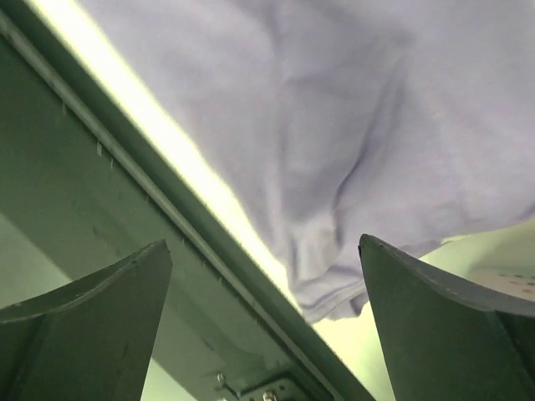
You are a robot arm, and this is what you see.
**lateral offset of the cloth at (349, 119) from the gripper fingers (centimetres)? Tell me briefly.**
Roughly 5.9 cm right for the cloth at (349, 119).

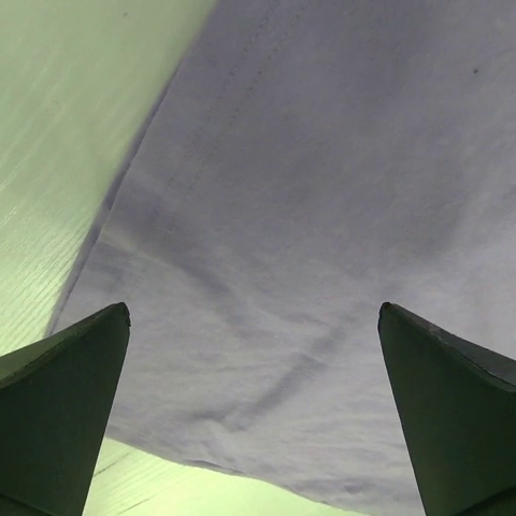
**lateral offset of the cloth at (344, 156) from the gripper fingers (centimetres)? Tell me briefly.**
Roughly 3.1 cm right for the cloth at (344, 156).

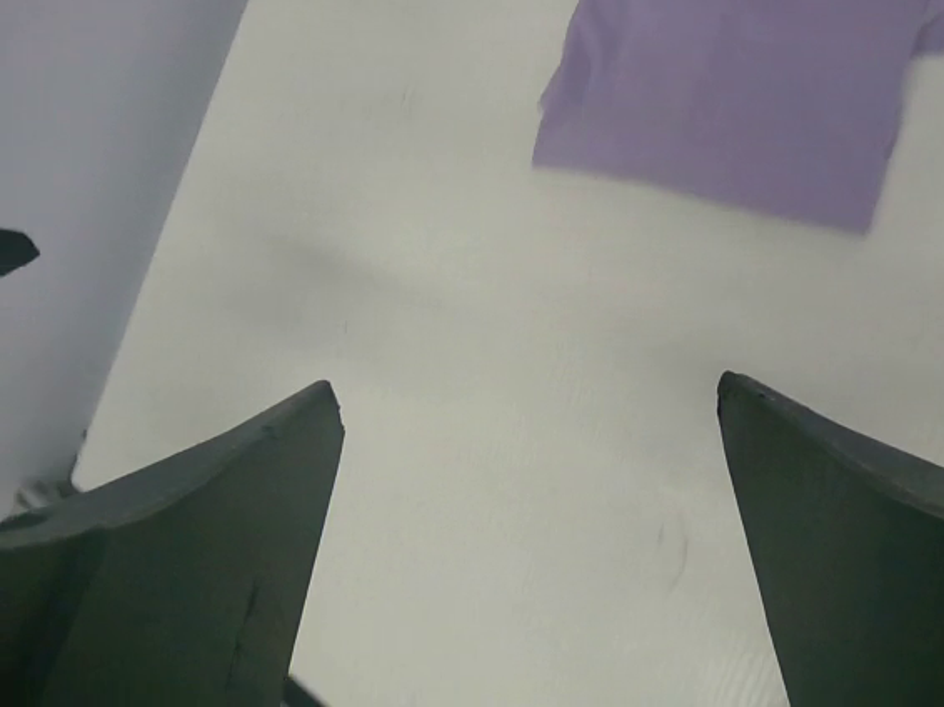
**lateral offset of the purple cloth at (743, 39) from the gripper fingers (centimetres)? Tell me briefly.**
Roughly 14.8 cm right for the purple cloth at (743, 39).

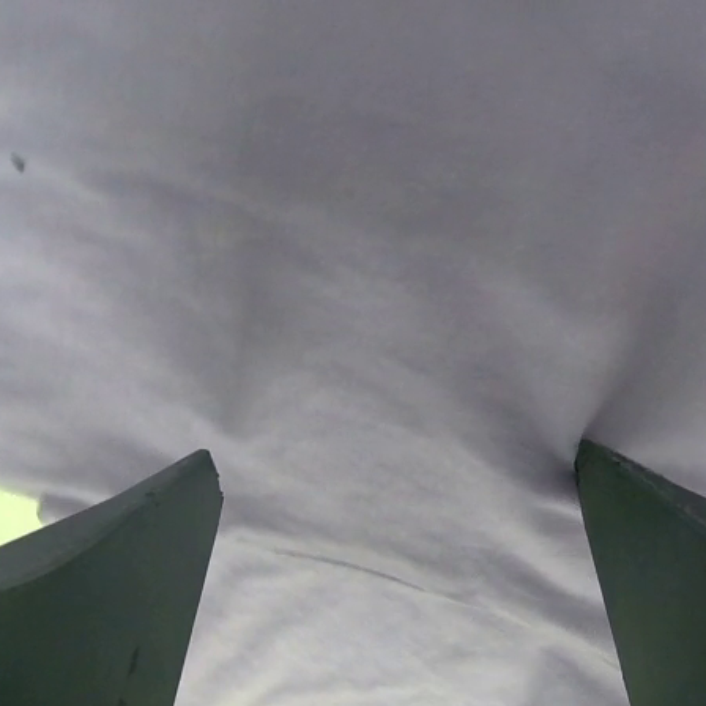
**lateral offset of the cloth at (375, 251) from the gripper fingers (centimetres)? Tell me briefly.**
Roughly 0.4 cm left for the cloth at (375, 251).

